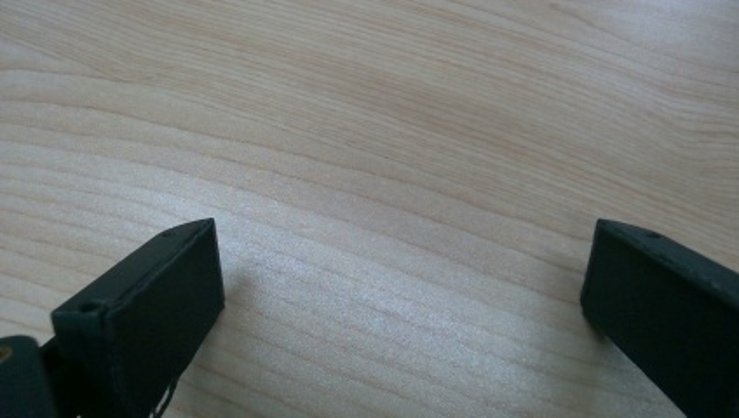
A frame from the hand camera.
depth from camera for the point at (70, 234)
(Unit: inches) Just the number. 4.2
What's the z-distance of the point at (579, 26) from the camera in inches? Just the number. 5.7
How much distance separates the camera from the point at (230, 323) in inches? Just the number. 3.8
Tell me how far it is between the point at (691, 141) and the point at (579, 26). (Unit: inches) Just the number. 2.3
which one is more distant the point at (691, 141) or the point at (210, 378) point at (691, 141)
